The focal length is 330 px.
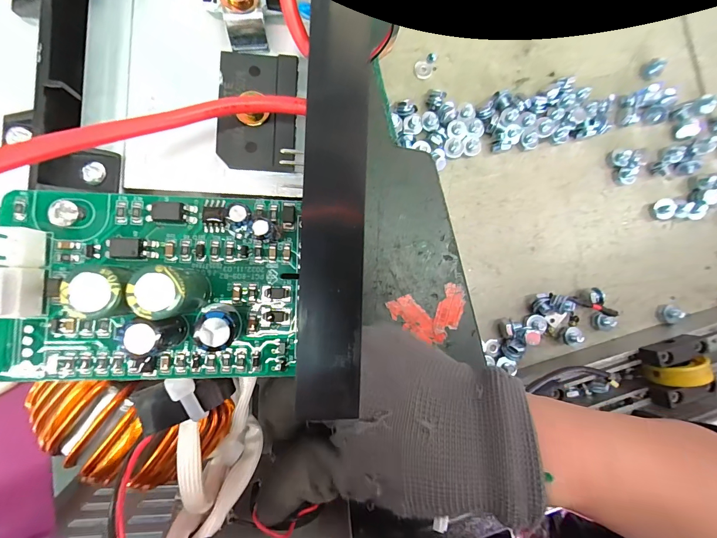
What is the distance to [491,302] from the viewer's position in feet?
1.079

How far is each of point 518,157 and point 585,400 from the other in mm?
248

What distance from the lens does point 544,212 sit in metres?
0.342

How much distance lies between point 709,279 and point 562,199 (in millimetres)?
180

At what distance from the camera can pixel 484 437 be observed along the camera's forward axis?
0.123 metres

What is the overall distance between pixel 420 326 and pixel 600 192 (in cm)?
27.0

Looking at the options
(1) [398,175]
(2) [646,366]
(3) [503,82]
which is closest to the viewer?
(1) [398,175]

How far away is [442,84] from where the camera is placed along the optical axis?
337mm

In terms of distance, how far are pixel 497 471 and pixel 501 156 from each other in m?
0.308

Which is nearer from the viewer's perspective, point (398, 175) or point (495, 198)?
point (398, 175)

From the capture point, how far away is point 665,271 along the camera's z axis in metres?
0.351

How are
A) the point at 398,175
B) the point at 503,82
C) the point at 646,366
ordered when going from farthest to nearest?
the point at 503,82 → the point at 646,366 → the point at 398,175

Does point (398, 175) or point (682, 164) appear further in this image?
point (682, 164)

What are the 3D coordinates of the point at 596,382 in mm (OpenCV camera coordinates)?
(222, 106, 308)

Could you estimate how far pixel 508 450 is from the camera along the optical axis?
11.9 cm

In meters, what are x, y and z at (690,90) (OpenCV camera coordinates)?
(0.361, -0.194, 0.360)

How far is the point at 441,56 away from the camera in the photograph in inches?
13.27

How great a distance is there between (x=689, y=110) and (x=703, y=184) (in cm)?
8.1

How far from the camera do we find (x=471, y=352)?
233 millimetres

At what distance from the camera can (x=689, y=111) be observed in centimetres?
34.9

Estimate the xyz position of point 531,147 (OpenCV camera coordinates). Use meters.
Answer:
(0.179, -0.125, 0.341)

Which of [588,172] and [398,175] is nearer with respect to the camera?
[398,175]

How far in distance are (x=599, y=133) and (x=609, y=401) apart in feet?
0.873
